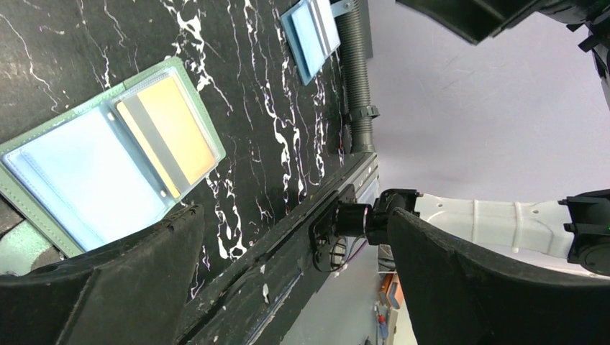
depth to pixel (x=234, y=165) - 34 cm
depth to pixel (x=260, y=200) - 38 cm
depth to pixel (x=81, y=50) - 21 cm
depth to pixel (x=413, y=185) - 80 cm
